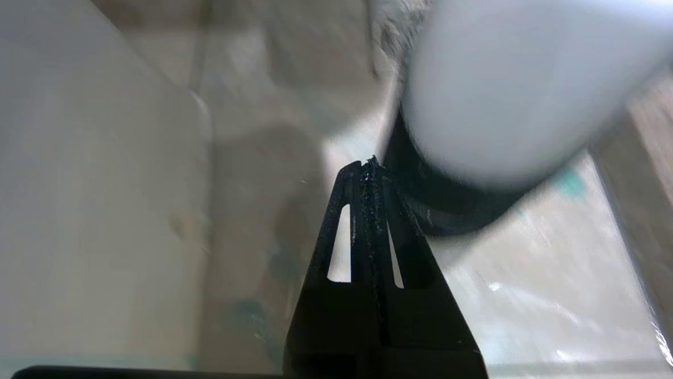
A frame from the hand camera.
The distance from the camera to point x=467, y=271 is 0.271 m.
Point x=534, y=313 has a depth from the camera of 0.258 m.
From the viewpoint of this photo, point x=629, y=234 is 0.277 m away.
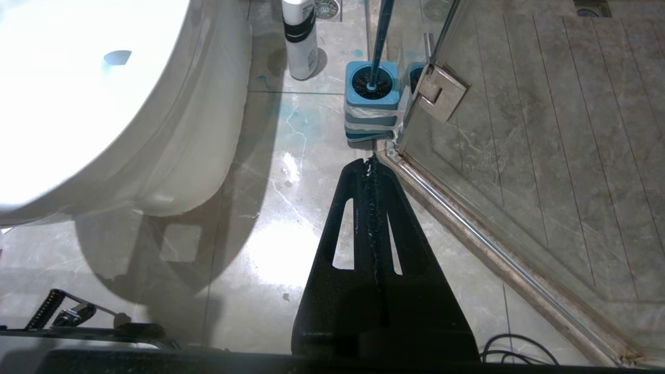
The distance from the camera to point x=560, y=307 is 0.598 m.
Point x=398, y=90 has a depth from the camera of 0.619 m.
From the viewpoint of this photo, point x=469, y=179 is 0.575 m away.
